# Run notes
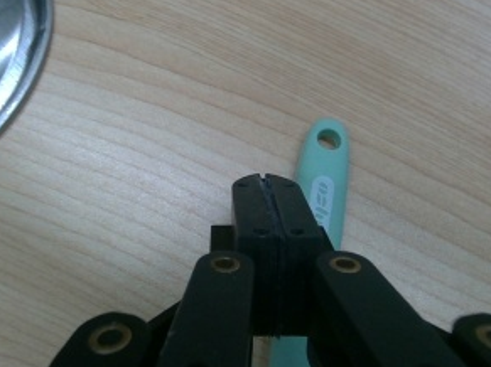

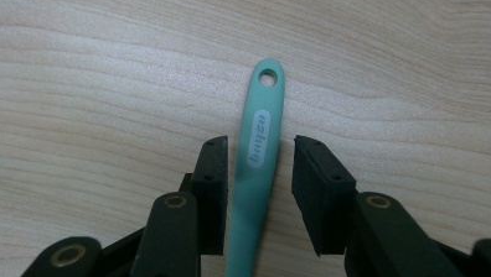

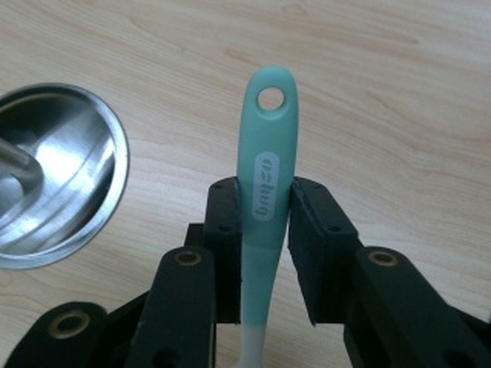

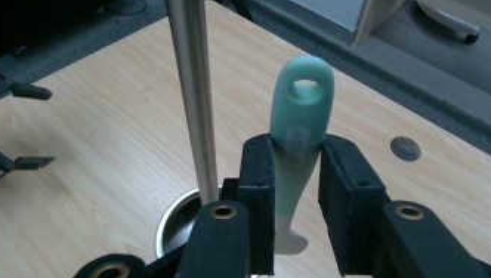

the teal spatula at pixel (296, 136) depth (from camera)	10.4 centimeters
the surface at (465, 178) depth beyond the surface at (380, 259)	39.4 centimeters
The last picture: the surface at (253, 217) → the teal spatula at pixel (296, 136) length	3.6 centimeters
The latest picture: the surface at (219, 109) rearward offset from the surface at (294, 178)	41.2 centimeters
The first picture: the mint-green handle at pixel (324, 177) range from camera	11.7 centimeters
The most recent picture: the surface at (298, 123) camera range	9.7 centimeters
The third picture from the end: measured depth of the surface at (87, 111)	12.2 centimeters
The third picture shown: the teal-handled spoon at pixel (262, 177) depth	10.1 centimeters
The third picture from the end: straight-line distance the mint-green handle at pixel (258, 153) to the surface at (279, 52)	4.7 centimeters
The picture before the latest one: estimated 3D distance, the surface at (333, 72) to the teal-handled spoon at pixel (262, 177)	19.3 centimeters
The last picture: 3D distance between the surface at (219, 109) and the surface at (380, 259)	48.4 centimeters
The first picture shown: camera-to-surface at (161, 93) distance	13.1 centimeters
